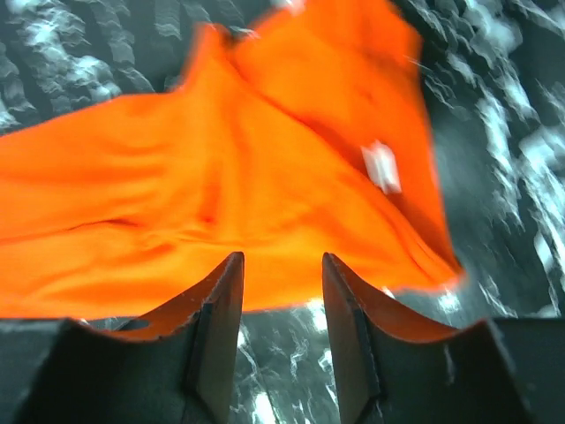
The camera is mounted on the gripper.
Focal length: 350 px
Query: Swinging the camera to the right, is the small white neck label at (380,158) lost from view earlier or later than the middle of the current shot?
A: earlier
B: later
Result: B
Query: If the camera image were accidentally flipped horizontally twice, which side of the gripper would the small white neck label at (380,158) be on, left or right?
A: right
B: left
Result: A
